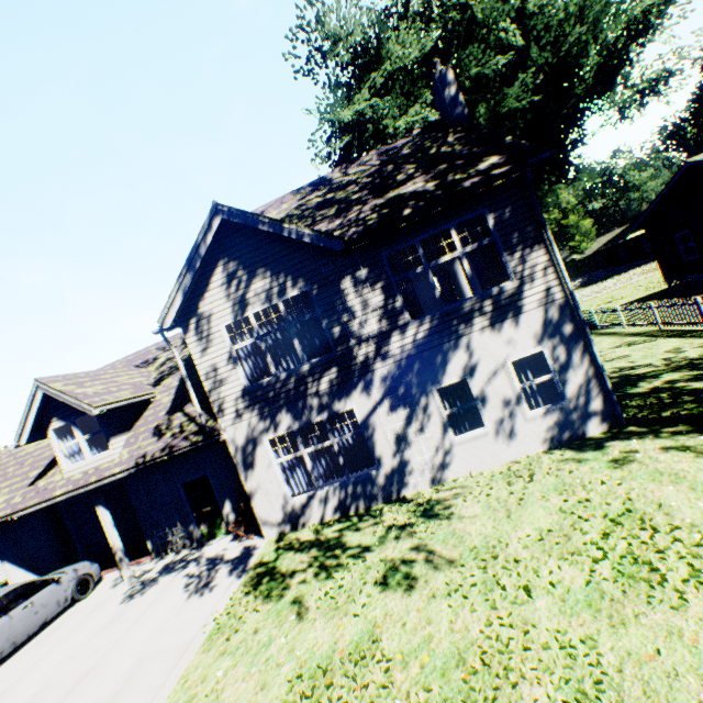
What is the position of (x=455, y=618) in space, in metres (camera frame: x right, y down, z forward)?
(1.53, 3.95, 5.20)

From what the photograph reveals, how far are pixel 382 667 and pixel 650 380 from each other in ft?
36.4

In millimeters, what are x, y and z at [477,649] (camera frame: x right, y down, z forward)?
(1648, 3907, 4605)

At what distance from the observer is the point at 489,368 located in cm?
916

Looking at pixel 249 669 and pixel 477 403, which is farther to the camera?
pixel 477 403

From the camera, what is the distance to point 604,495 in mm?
6531

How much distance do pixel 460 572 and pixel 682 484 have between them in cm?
410

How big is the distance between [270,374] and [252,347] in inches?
38.7

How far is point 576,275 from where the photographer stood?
70.2 meters

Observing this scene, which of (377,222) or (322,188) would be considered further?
(322,188)

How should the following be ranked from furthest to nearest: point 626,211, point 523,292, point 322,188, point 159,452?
1. point 626,211
2. point 322,188
3. point 159,452
4. point 523,292

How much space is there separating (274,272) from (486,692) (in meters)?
9.21

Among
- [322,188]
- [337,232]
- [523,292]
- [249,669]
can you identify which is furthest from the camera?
[322,188]

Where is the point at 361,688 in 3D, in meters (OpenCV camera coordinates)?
(0.14, 4.50, 4.70)

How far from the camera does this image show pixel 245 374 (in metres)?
10.5

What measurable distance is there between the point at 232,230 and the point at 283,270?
1.90 m

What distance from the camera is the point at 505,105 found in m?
32.9

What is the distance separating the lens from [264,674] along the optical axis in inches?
219

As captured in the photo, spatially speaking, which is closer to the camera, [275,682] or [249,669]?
[275,682]

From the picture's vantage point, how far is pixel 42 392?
35.4ft

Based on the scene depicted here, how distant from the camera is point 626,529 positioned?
554 centimetres

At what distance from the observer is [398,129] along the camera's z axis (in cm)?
3097

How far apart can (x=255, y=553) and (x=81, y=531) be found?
9.56 meters
